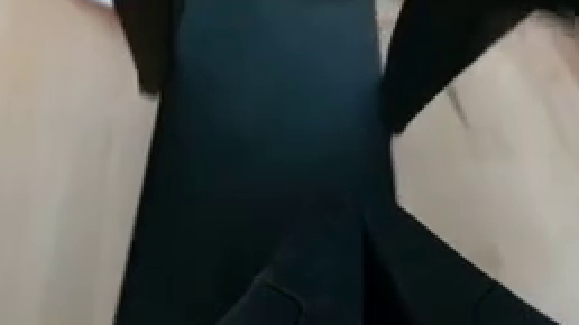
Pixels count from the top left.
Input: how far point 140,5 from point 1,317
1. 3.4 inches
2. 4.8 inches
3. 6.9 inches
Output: 1
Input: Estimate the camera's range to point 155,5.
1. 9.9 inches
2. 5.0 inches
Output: 2
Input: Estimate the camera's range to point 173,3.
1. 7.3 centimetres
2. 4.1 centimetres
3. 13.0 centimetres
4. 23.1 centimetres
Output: 3
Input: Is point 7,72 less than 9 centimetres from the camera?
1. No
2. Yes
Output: 1
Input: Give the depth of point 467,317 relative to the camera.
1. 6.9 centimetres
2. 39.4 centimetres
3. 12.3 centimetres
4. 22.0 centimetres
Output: 1
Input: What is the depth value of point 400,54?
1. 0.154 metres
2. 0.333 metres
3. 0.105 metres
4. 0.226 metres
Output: 1
